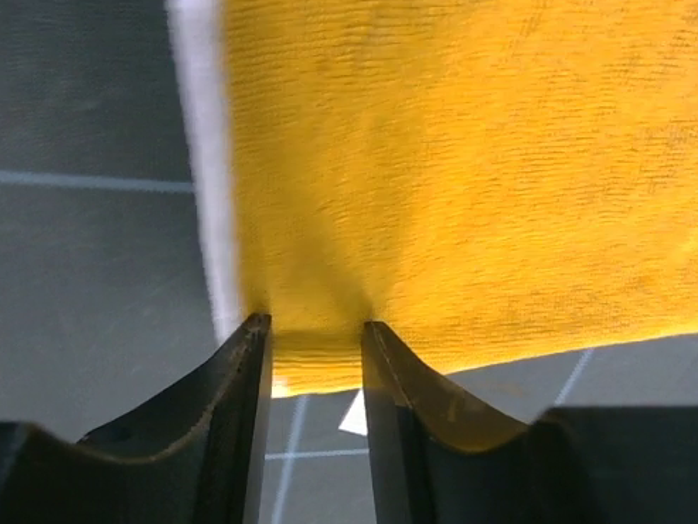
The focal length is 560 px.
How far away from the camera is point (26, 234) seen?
0.132 m

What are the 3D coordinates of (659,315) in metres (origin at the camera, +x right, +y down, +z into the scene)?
(0.099, 0.017, 0.180)

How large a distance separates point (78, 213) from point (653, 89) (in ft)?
0.454

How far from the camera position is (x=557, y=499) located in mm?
41

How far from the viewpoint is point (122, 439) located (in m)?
0.072

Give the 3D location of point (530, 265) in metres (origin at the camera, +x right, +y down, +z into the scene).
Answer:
(0.050, 0.001, 0.154)

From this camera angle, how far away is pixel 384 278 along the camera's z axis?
0.146 m

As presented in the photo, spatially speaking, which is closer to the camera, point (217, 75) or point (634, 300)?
point (217, 75)

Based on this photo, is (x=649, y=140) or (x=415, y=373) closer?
(x=415, y=373)

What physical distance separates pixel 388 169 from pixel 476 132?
21 millimetres

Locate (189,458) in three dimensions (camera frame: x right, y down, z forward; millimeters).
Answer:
(-19, 24, 67)

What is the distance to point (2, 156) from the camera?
0.394ft

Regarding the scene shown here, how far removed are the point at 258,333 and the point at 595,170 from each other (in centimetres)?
9.3

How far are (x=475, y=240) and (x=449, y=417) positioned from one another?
0.070m

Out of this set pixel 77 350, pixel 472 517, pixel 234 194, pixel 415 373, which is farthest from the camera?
pixel 77 350

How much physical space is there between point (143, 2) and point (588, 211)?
0.117 metres

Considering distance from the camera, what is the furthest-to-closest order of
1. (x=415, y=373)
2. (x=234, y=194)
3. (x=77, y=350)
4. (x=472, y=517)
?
1. (x=77, y=350)
2. (x=234, y=194)
3. (x=415, y=373)
4. (x=472, y=517)

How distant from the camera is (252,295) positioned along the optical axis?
14.3 cm

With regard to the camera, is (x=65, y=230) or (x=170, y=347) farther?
(x=170, y=347)

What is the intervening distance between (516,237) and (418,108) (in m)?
0.047

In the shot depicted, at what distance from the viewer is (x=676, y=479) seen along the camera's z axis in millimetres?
33

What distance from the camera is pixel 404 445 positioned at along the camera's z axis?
0.287 feet

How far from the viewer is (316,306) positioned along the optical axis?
0.148 meters
